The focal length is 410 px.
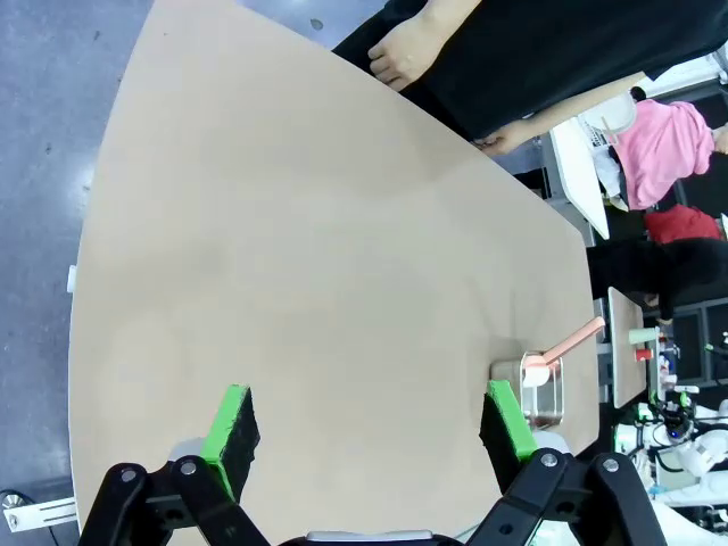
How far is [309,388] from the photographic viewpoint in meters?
0.350

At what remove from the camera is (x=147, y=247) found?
27.1 centimetres

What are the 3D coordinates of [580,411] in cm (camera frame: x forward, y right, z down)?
(84.6, 51.1, 31.0)

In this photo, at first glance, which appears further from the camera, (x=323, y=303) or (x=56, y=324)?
(x=56, y=324)

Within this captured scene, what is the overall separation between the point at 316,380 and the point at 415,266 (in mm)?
195

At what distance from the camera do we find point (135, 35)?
3.567ft

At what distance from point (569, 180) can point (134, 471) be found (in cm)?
137.1

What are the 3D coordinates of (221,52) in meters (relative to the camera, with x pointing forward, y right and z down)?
(0.338, -0.135, -0.216)

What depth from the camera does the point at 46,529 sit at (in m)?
0.641

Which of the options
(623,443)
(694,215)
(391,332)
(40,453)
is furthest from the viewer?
(694,215)

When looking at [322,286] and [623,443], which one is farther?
[623,443]

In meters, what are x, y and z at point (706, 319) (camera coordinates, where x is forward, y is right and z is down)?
(3.418, 3.790, 0.440)

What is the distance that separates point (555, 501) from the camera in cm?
9.0

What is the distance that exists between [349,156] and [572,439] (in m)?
0.774

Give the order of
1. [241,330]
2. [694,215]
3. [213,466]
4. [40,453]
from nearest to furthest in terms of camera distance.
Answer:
[213,466] < [241,330] < [40,453] < [694,215]

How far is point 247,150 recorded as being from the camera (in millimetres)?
346

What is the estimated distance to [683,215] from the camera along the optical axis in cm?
222.1

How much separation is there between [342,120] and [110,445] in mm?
388

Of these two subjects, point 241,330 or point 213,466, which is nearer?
point 213,466

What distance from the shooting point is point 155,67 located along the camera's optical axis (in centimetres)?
28.9

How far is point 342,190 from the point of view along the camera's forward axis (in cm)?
42.1

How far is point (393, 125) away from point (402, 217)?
12.6 cm

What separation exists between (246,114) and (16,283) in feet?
2.933
